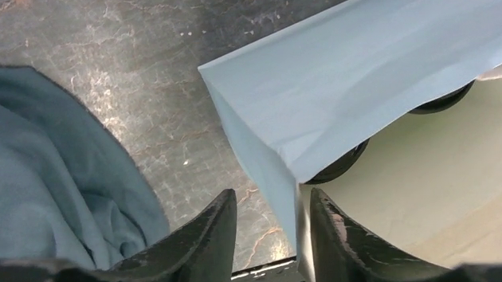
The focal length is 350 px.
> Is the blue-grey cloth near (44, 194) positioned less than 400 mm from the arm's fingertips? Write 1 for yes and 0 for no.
1
